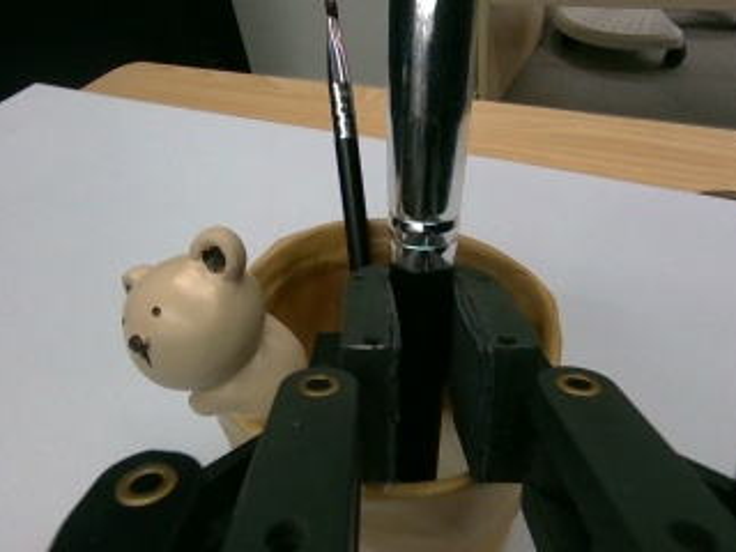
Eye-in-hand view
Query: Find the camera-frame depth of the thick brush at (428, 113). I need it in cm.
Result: 7.8 centimeters.
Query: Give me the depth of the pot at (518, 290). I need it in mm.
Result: 93 millimeters.
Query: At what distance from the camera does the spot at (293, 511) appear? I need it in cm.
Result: Maybe 5.0 centimeters.
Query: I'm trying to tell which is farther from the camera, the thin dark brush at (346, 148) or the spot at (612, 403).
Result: The thin dark brush at (346, 148) is the farther one.
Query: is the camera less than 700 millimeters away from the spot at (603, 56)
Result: nope
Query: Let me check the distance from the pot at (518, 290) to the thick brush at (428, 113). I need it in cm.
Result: approx 3.7 centimeters
